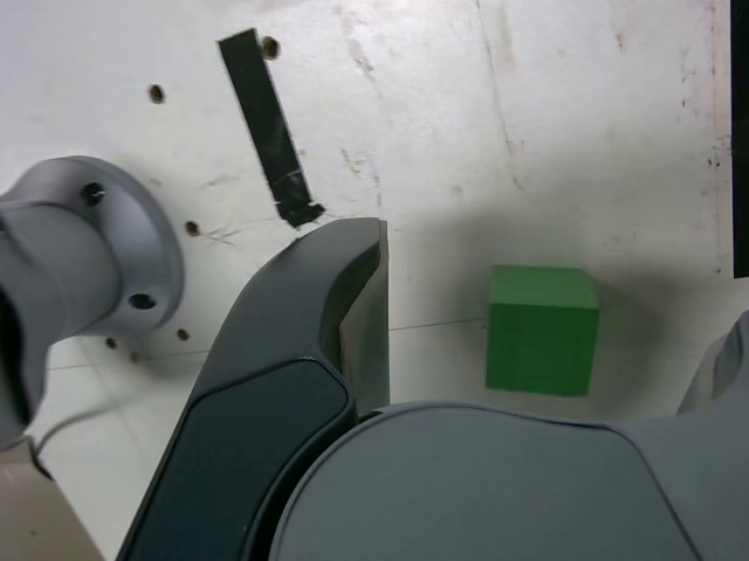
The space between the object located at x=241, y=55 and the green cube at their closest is 8.5 centimeters.
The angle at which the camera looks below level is 62°.
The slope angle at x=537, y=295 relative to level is 89°.
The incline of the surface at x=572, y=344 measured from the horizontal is 4°.
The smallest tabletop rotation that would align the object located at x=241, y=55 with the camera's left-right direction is 70°.
